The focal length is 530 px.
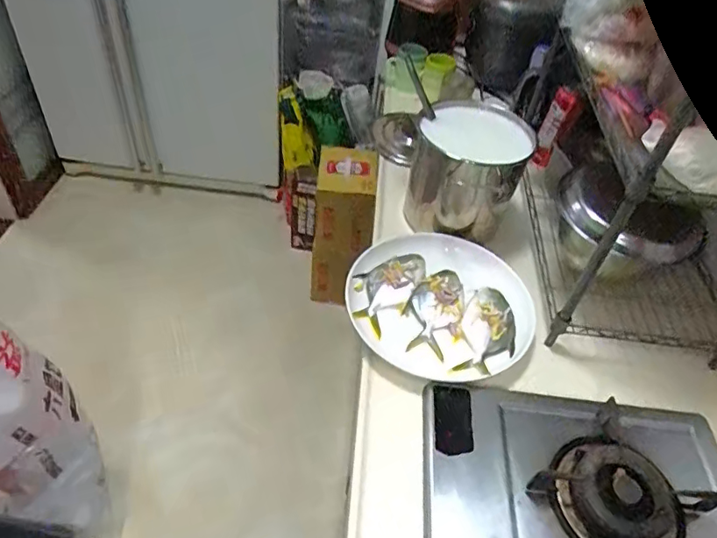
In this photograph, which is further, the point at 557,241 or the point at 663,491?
the point at 557,241

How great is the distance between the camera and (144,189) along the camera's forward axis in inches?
91.05

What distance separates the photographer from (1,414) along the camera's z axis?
101.1 centimetres

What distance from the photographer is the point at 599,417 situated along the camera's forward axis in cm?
71.6

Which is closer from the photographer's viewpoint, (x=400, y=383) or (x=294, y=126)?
(x=400, y=383)

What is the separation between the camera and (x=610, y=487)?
25.33 inches

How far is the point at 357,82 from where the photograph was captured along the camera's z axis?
1.868 metres

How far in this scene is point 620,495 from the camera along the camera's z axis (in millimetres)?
639

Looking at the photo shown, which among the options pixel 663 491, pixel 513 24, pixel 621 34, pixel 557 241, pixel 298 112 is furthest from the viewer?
pixel 298 112

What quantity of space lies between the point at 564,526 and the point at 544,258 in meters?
0.432

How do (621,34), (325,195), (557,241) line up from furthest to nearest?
(325,195) → (557,241) → (621,34)

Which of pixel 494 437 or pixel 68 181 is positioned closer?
pixel 494 437

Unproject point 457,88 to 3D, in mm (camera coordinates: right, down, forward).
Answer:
(247, -446, 1310)

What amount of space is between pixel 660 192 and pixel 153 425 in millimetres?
1365

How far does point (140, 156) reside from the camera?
2.030 metres

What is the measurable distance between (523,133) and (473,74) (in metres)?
0.559

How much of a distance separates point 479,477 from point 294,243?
1446 mm

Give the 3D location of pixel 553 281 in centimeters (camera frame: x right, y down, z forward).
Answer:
(32.0, 2.1, 86.7)

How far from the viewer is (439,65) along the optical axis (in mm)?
1307

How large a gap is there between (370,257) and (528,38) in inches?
32.88

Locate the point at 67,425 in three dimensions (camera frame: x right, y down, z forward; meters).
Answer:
(-0.630, 0.339, 1.147)

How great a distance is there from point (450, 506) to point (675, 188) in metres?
0.467

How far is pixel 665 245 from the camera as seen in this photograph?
773 mm
